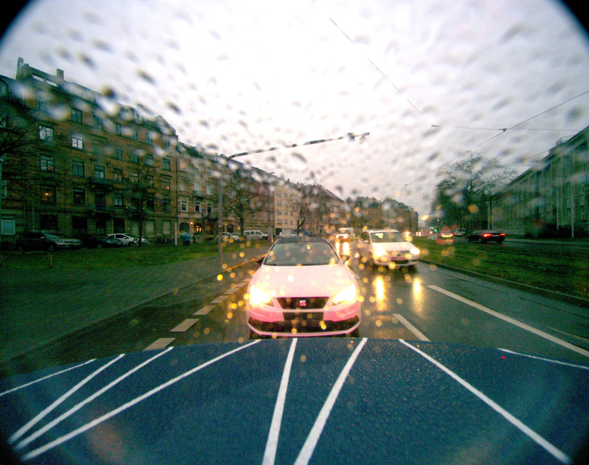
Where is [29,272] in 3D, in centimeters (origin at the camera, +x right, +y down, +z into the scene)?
(-1060, 151, 824)

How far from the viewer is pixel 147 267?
960cm

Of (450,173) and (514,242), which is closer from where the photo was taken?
(514,242)

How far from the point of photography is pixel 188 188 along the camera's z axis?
37903 mm

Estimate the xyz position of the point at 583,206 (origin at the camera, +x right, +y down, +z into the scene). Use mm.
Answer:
(34101, -3323, 24479)

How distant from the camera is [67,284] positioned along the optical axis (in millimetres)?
6517

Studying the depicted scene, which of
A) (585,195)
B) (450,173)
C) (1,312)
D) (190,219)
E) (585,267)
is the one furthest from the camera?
(450,173)

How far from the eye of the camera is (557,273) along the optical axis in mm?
6943

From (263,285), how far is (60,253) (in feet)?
68.1

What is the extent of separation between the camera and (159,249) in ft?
61.7

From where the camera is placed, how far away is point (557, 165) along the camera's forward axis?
101ft

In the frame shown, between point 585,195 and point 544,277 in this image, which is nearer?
point 544,277

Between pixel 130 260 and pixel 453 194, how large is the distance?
5044cm

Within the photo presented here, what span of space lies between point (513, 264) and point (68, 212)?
4093 cm

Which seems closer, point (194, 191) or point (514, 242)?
point (514, 242)

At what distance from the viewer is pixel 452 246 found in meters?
18.8

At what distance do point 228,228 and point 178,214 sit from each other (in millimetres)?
10988

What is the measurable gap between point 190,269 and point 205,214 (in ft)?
110

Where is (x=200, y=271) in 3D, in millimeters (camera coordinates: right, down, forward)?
(-4194, 1611, 9163)

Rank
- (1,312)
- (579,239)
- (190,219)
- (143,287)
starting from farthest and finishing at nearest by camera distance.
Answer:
(190,219)
(579,239)
(143,287)
(1,312)

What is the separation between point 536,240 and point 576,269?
20.9 metres

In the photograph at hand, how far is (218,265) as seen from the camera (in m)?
10.5

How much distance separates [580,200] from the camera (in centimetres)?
2521
